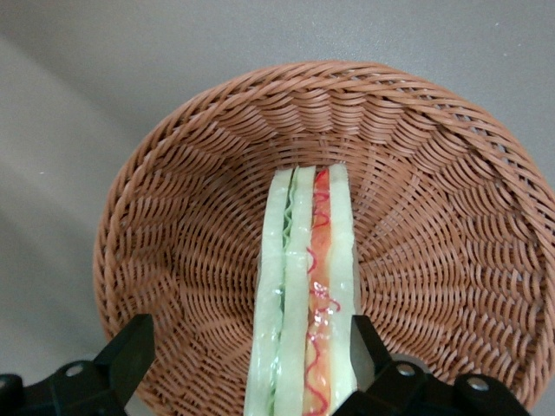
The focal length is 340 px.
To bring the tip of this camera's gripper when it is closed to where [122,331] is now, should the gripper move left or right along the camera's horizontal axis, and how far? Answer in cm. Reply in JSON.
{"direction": "left", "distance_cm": 4.9}

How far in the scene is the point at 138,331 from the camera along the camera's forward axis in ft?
0.435

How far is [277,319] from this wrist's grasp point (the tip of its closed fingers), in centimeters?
1.1

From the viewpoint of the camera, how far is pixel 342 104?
189 millimetres

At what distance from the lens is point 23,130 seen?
0.841ft

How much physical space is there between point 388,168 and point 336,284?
0.309 ft

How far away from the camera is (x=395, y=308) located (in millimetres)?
244

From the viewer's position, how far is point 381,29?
0.213 meters

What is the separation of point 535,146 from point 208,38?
0.229 metres

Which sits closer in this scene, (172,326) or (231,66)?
(231,66)

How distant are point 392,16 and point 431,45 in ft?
0.102

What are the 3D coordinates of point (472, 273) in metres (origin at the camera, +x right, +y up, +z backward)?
(0.134, -0.042, -0.233)

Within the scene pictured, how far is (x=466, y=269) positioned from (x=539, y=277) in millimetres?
46

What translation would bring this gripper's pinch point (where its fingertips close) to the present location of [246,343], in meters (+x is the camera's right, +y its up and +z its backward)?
(-0.014, -0.052, -0.103)

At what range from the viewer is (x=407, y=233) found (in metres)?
0.230

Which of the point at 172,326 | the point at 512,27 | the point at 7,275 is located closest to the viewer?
the point at 512,27

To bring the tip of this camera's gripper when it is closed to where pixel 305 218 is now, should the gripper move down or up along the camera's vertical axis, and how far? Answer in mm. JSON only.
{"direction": "up", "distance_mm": 49}

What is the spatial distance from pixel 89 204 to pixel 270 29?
0.625ft

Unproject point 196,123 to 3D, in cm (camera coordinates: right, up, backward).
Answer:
(-4.6, 4.9, -18.6)

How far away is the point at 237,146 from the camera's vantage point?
22.5 cm

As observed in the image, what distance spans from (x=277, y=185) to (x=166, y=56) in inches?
4.83

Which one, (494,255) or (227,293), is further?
(227,293)

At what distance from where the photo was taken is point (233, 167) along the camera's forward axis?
9.30 inches

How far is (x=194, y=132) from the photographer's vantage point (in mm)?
193

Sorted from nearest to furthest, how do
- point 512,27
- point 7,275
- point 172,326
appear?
point 512,27 < point 172,326 < point 7,275

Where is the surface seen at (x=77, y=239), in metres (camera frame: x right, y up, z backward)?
(-0.167, -0.022, -0.276)

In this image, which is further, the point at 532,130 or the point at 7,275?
the point at 7,275
